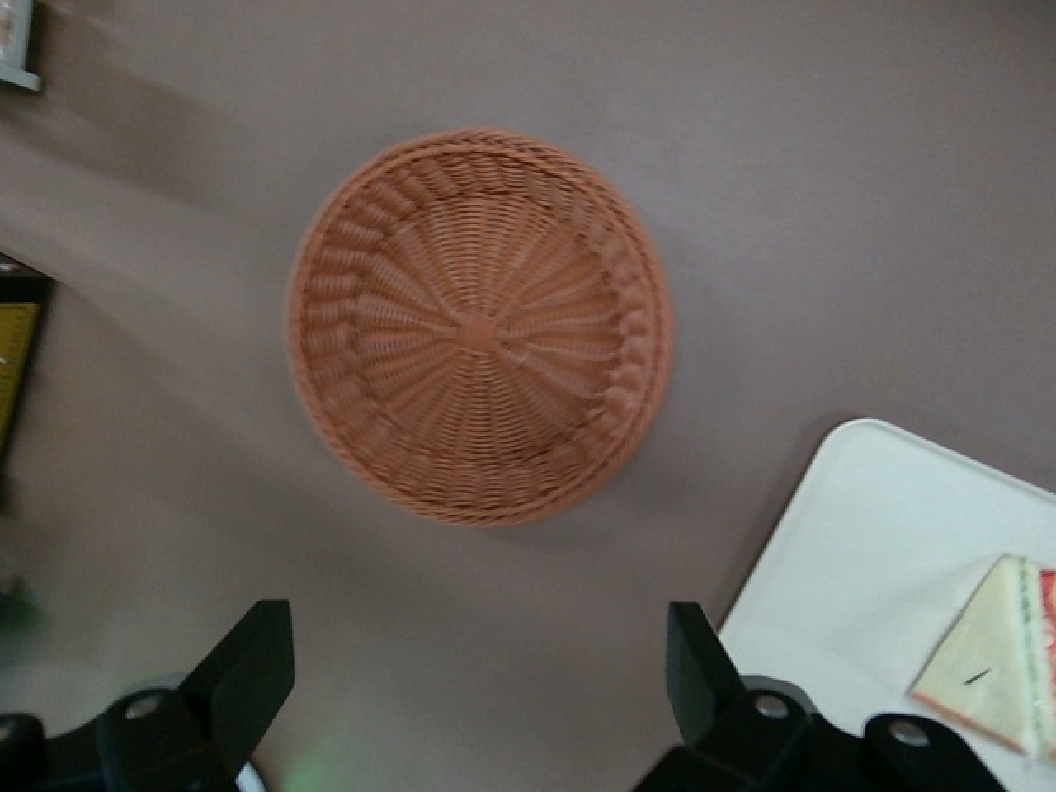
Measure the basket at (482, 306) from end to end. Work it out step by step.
Actual span: about 29.3 cm
Opposite edges: (480, 129), (480, 525)
Apparent span = 525 - 129 = 396 px
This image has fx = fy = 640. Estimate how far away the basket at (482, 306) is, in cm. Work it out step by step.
Depth = focal length * actual span / apparent span = 640 * 29.3 / 396 = 47.4 cm
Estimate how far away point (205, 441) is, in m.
0.585
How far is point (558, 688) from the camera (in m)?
0.575
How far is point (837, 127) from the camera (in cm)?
46.6
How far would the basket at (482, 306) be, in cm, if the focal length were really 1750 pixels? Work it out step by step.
Depth = focal length * actual span / apparent span = 1750 * 29.3 / 396 = 129.5 cm
